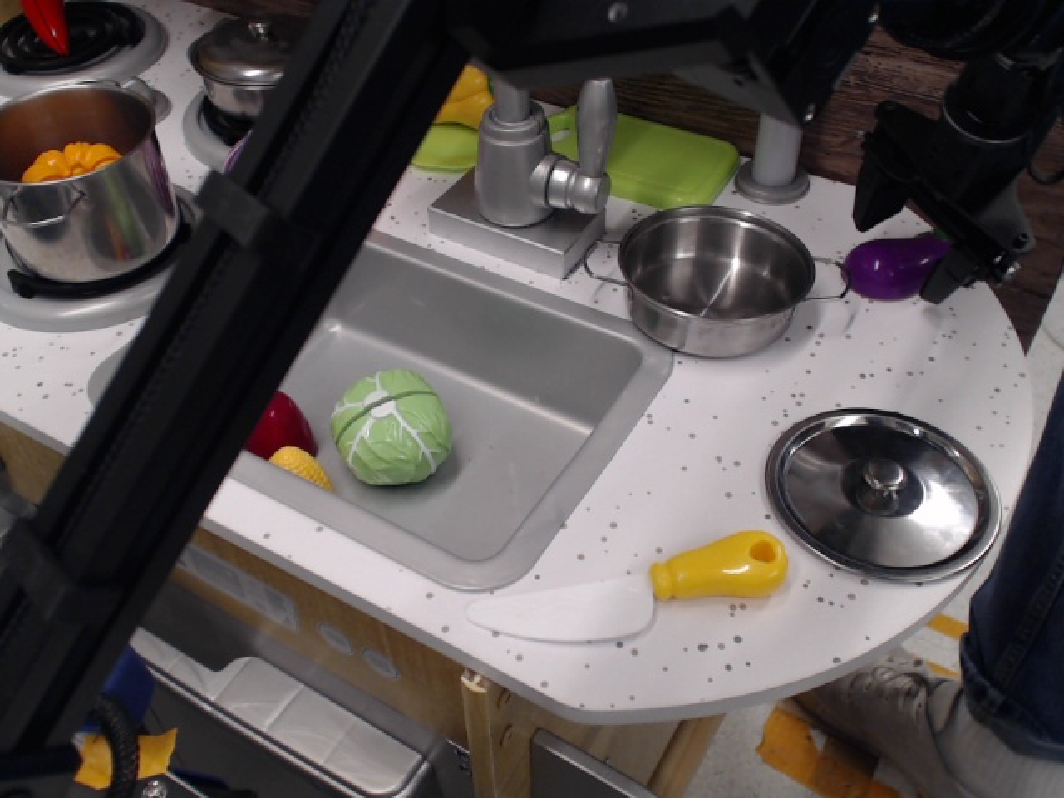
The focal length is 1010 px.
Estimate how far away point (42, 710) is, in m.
0.193
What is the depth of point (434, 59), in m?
0.178
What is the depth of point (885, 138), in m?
0.502
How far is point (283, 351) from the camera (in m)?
0.189
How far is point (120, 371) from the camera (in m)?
0.186
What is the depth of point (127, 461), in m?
0.180
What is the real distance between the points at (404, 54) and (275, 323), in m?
0.053
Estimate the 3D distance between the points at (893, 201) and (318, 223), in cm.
43.3
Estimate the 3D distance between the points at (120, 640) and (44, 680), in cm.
1.5
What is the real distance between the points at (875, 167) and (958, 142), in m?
0.069
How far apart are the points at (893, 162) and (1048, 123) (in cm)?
7.4
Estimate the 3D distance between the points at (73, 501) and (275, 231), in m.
0.063
